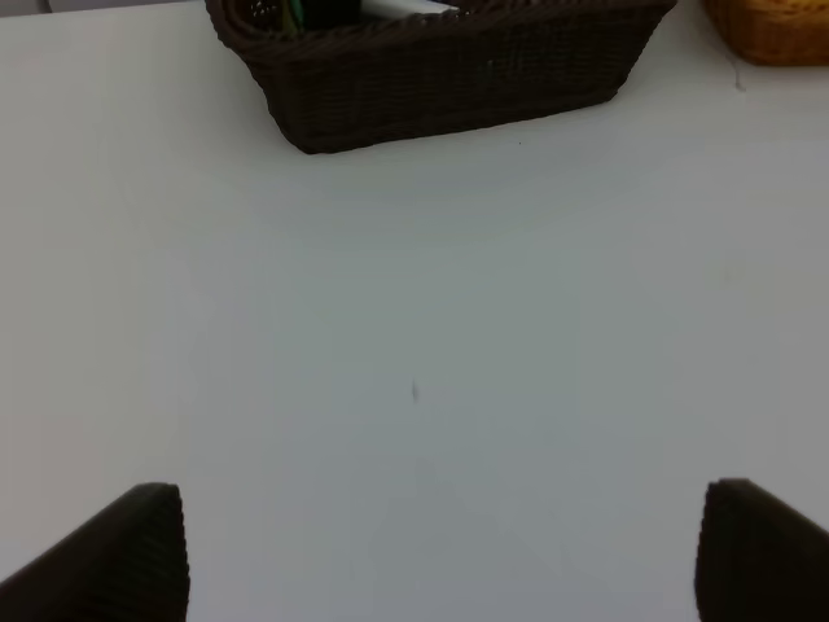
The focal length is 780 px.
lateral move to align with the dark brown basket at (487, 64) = Right by 40 mm
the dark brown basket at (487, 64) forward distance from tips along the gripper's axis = 409 mm
